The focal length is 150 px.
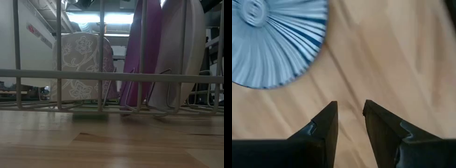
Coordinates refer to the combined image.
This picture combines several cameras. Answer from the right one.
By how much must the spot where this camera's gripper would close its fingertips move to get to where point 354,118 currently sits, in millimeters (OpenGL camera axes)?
(12, -35, -129)

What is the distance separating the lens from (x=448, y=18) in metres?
0.18

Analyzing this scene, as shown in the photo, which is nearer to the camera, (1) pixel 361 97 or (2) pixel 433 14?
(2) pixel 433 14

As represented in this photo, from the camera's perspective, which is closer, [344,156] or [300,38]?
[300,38]

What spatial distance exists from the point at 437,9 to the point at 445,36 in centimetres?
3.4

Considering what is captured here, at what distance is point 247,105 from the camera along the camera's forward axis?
0.842 feet

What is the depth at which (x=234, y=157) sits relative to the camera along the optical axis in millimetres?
33

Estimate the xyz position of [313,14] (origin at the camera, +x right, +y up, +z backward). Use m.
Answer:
(-0.038, 0.088, -0.188)

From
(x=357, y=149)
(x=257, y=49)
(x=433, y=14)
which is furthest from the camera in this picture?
(x=357, y=149)

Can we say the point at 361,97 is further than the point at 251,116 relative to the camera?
No

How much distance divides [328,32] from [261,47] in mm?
102

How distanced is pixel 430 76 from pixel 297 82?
0.619ft

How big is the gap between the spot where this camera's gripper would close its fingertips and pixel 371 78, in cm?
11.5

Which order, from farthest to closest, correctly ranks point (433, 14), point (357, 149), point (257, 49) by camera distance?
point (357, 149) → point (257, 49) → point (433, 14)

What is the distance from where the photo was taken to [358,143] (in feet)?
0.83

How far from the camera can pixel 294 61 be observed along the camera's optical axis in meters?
0.21

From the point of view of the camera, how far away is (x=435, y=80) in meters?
0.21

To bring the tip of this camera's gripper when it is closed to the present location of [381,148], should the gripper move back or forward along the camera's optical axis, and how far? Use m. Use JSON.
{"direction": "back", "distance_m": 0.033}

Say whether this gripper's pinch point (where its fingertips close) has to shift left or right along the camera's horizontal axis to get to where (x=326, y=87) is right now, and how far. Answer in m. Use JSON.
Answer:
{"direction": "left", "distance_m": 0.031}

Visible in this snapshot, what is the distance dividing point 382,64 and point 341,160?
18.3cm

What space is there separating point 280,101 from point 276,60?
72 mm

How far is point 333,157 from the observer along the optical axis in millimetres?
80

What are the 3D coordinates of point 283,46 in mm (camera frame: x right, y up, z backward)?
(-86, 52, -208)

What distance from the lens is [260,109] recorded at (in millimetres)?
256

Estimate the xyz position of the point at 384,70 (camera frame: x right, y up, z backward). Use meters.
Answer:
(0.056, 0.019, -0.211)

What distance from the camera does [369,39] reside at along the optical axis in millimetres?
201

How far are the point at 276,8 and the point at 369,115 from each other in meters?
0.19
